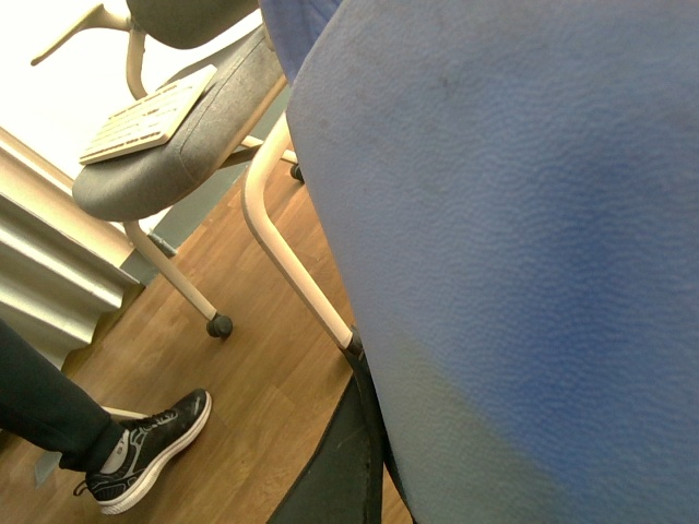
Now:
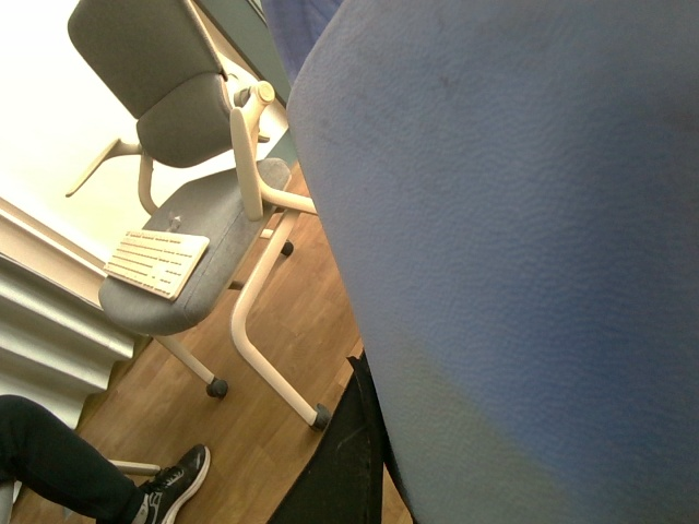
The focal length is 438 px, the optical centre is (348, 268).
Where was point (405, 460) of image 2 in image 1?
on the gripper
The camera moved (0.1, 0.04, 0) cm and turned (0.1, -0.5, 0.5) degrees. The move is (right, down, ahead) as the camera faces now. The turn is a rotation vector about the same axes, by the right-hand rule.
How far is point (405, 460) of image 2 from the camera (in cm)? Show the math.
Match in image 1: it moves with the camera, so can't triangulate
Estimated depth ≈ 7.5 cm
